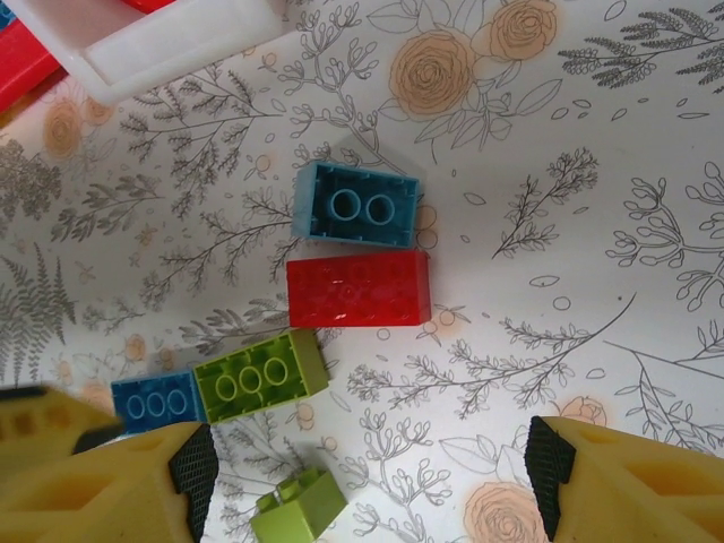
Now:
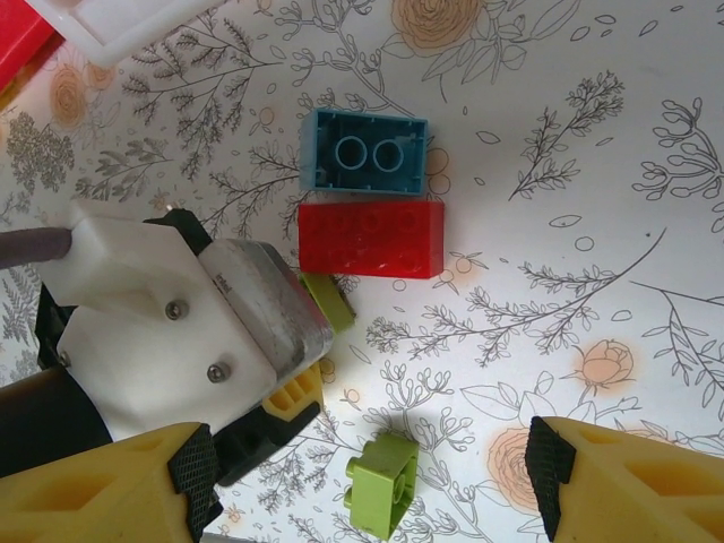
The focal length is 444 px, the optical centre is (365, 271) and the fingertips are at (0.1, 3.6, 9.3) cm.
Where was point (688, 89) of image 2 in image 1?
[654, 170]
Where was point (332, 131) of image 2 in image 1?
[327, 183]
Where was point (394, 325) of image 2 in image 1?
[376, 373]
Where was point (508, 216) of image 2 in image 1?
[491, 273]
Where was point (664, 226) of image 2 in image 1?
[634, 291]
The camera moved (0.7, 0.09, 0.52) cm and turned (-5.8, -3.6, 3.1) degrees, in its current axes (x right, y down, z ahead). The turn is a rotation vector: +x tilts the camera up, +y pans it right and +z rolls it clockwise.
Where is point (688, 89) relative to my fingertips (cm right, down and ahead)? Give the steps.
Match in image 1: (654, 170)
Lens distortion: small
Without the rotation = (654, 170) rotated by (5.8, 3.6, -3.1) degrees = (698, 98)
Shift in x = 698 − 688 = 10 px
Pixels from centre = 698 − 365 = 333 px
Depth = (focal length × move right − pixels from centre × move ahead) ÷ shift = (444 × 0.7 − 333 × 0.52) ÷ 10 = (310.8 − 173.16) ÷ 10 = 137.64 ÷ 10 = 13.8 cm
Right of the camera ≈ 10.2 cm
Down from the camera ≈ -5.7 cm
Offset = (right, down, depth) − fingertips = (10.2, -5.7, 13.8) − (0.1, 3.6, 9.3) = (10.1, -9.3, 4.5) cm
Between the fingers? no
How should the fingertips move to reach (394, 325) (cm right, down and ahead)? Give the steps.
Match in image 1: (376, 373)
Lens distortion: small
Without the rotation = (376, 373) rotated by (5.8, 3.6, -3.1) degrees = (408, 325)
Shift in x = 408 − 394 = 14 px
Pixels from centre = 408 − 365 = 43 px
Depth = (focal length × move right − pixels from centre × move ahead) ÷ shift = (444 × 0.7 − 43 × 0.52) ÷ 14 = (310.8 − 22.36) ÷ 14 = 288.44 ÷ 14 = 20.6 cm
Right of the camera = (x − centre x) × depth ÷ focal length = (394 − 365) × 20.6 ÷ 444 = 1.3 cm
Down from the camera = (y − centre y) × depth ÷ focal length = (325 − 271) × 20.6 ÷ 444 = 2.5 cm
Offset = (right, down, depth) − fingertips = (1.3, 2.5, 20.6) − (0.1, 3.6, 9.3) = (1.2, -1.1, 11.3) cm
Between the fingers? no
